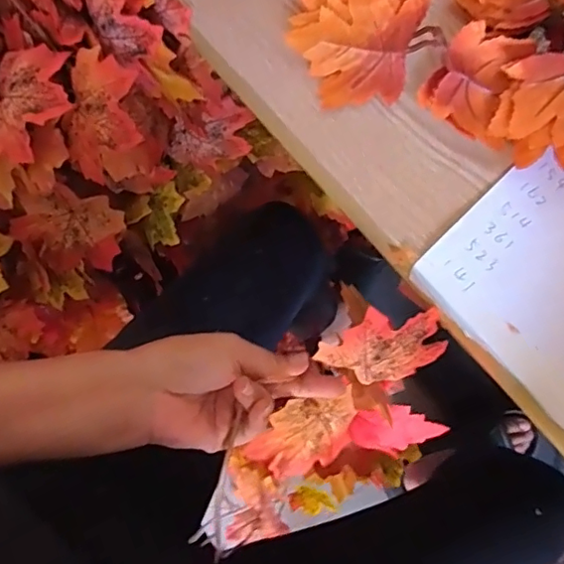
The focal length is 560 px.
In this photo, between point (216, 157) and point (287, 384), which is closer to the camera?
point (287, 384)

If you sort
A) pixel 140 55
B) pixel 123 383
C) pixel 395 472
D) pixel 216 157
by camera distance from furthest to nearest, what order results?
1. pixel 395 472
2. pixel 216 157
3. pixel 140 55
4. pixel 123 383

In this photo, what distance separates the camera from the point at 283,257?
56.8 centimetres

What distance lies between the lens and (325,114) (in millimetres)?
364

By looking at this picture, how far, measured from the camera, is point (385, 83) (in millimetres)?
361

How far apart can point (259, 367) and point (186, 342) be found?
49 mm

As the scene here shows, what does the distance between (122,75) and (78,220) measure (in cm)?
16.1

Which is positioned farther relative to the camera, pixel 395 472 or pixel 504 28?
pixel 395 472

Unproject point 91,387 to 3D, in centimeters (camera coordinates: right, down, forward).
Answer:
(-10.9, 6.0, 32.4)

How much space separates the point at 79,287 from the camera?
1.918ft

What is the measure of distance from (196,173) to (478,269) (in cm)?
33.2

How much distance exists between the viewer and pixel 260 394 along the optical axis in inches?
13.62

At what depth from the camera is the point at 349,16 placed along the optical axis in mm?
366

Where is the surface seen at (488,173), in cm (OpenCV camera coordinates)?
(12.9, -6.9, 35.0)

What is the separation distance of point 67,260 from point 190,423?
0.820 ft

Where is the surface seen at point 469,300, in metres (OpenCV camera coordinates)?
(0.110, 0.010, 0.331)

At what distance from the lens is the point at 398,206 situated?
1.152 ft

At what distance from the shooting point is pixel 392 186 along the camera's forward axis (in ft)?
1.16

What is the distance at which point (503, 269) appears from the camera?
0.33 metres

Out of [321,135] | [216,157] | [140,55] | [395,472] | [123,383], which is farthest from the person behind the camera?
[395,472]

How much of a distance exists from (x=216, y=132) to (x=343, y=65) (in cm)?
17.5

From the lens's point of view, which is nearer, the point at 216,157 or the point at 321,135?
the point at 321,135

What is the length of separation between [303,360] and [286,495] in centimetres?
58.9
